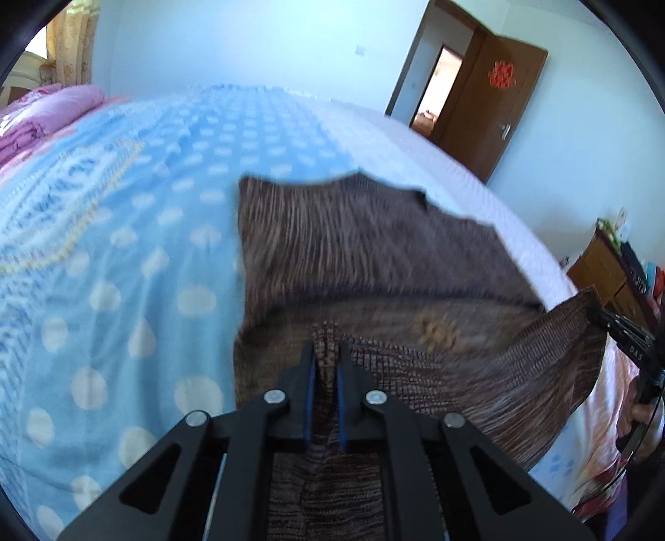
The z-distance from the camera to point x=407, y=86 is 300.7cm.
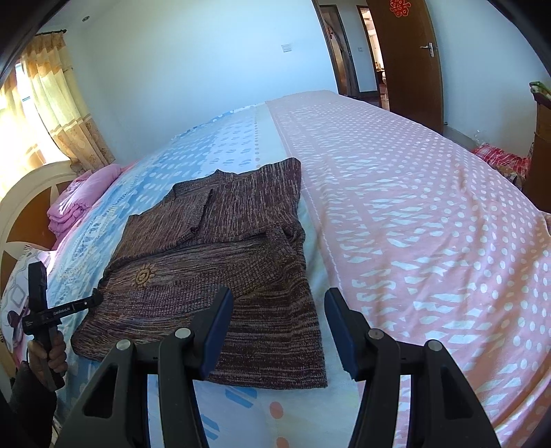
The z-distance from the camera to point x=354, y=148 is 36.5cm.
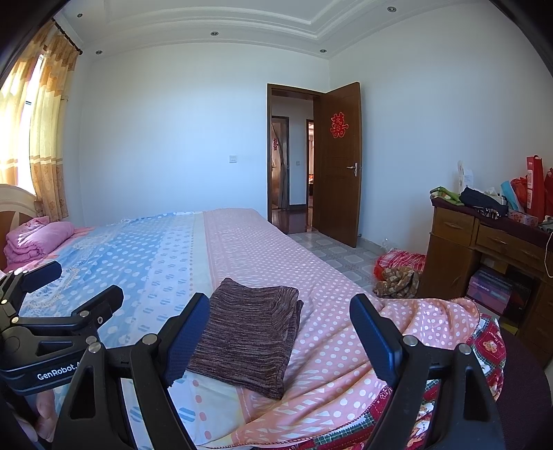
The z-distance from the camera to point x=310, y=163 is 459.5cm.
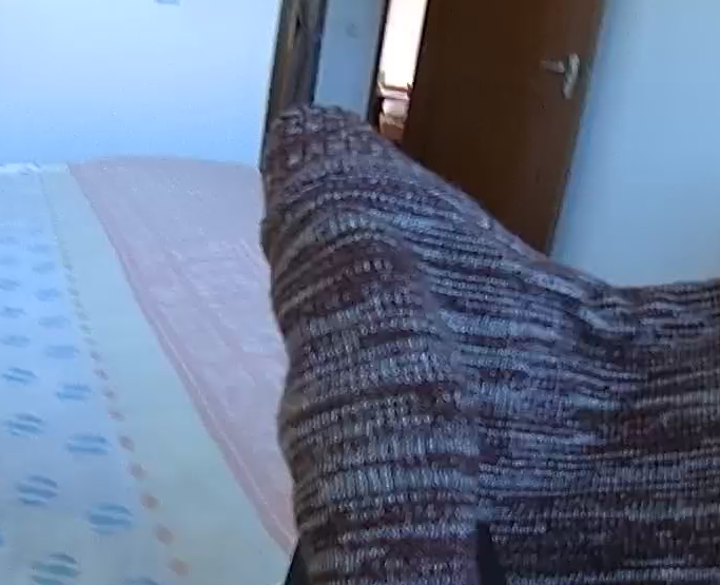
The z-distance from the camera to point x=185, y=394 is 50.6cm.
